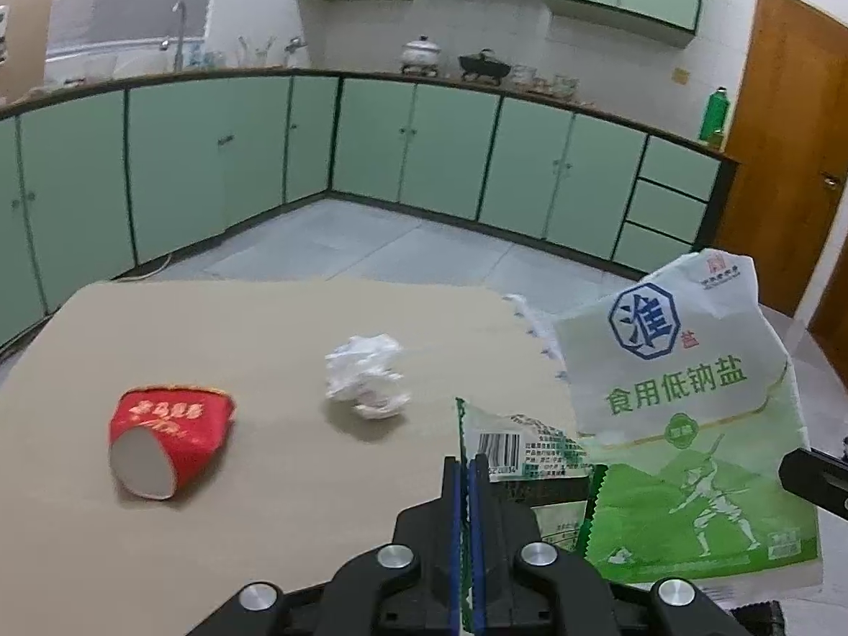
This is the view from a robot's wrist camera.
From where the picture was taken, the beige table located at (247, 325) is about 38.0 cm away.
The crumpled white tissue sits 29.6 cm from the camera.
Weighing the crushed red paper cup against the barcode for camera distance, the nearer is the barcode.
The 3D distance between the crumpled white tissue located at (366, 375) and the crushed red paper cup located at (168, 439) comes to 14.0 cm.
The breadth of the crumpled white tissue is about 5.3 cm.
